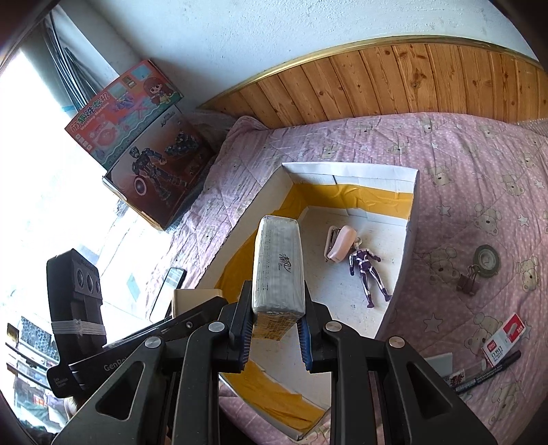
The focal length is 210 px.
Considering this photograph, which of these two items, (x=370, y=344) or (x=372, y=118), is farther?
(x=372, y=118)

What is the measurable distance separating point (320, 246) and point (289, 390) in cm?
24.0

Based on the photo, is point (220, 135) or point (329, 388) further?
point (220, 135)

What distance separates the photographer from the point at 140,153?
25.14 inches

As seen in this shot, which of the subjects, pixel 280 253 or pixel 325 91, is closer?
pixel 280 253

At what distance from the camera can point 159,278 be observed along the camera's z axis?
22.56 inches

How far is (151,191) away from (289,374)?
748 millimetres

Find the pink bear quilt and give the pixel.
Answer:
(480,164)

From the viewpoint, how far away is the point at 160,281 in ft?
1.84

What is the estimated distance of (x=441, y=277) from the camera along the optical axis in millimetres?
220

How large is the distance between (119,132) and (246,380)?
87.2 centimetres

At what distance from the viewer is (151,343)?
0.212 ft

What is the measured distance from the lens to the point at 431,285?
22.3 cm

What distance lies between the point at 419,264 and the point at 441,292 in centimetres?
5.6

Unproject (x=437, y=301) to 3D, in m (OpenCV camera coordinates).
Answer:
(0.217, 0.092, 0.207)

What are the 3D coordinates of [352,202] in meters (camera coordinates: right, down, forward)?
(0.128, -0.049, 0.325)

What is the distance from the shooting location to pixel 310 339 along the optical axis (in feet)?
0.25

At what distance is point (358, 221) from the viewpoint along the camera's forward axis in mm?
345
